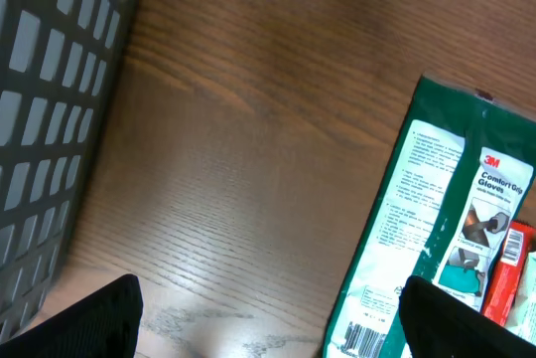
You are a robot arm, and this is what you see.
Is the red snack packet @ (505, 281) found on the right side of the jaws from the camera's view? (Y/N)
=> Y.
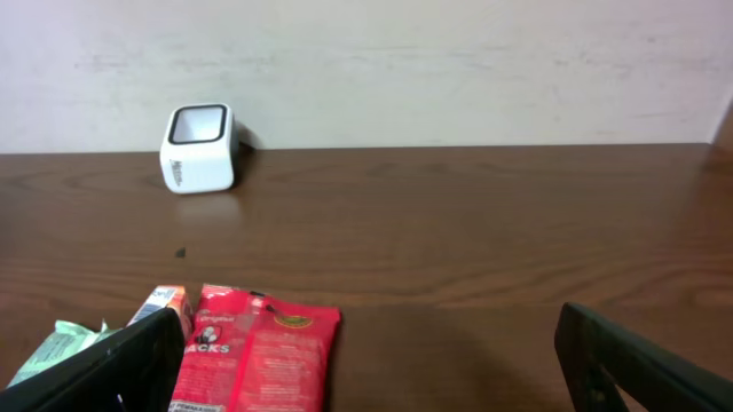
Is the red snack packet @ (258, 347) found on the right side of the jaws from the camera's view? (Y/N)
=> N.
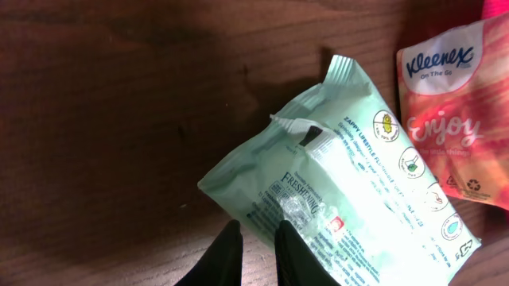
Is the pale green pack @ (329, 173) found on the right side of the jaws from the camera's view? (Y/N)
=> Y.
